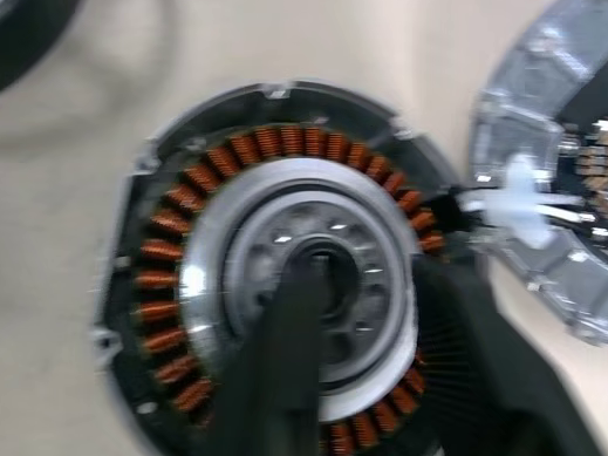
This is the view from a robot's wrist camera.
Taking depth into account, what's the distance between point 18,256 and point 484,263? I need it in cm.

Around 10.6 cm, point to point.

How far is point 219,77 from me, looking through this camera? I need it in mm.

That's 122 mm.

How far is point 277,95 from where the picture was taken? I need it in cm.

About 10.0 cm.

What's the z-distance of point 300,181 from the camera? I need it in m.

Looks like 0.102 m.

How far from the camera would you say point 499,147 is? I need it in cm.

Point 499,147 sits about 10.5 cm away.

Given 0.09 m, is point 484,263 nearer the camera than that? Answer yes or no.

No.

